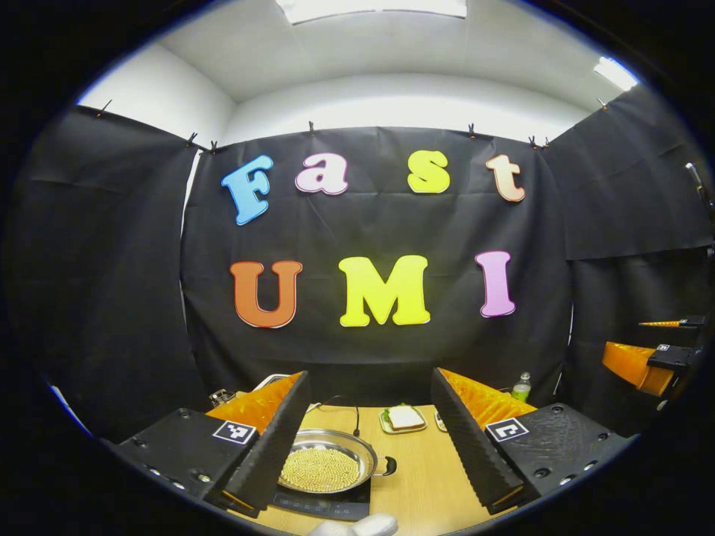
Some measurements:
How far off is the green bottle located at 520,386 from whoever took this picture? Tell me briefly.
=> From the lens, the green bottle located at 520,386 is about 500 millimeters away.
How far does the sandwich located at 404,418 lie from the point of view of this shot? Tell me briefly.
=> The camera sees the sandwich located at 404,418 at a depth of 599 millimeters.
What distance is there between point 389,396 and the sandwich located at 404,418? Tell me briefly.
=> As the crow flies, point 389,396 to the sandwich located at 404,418 is 215 millimeters.
